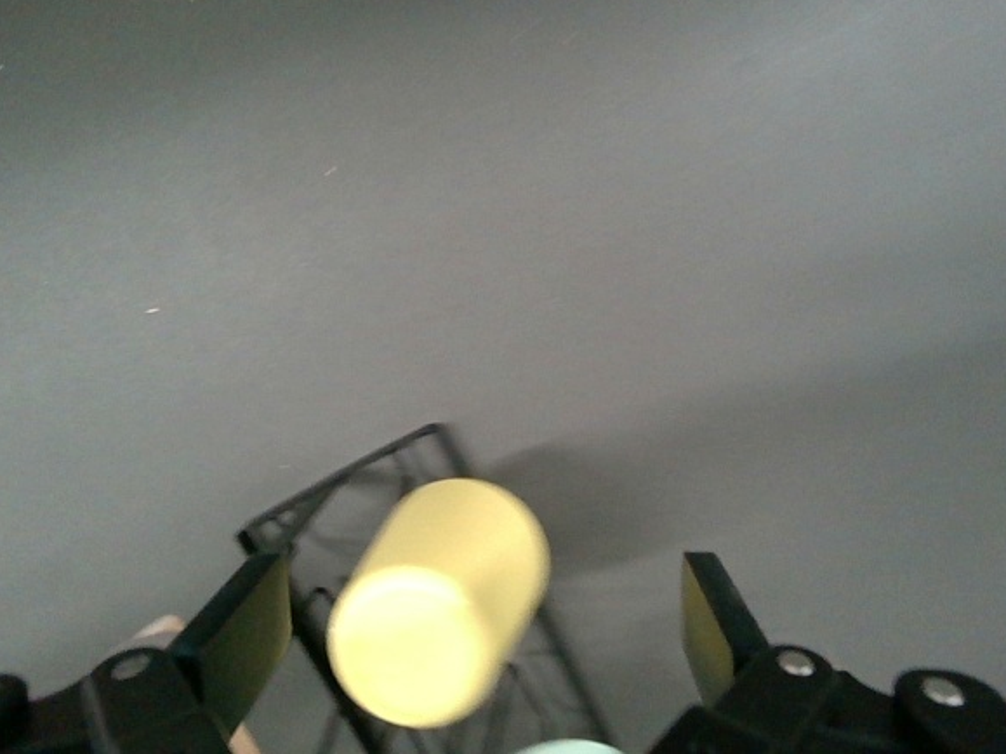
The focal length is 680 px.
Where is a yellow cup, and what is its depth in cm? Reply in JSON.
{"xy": [433, 598], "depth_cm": 22.6}
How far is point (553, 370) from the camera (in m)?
0.37
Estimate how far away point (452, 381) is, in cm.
37.6
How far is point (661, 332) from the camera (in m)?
0.37
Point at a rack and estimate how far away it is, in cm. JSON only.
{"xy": [329, 513], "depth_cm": 38.8}
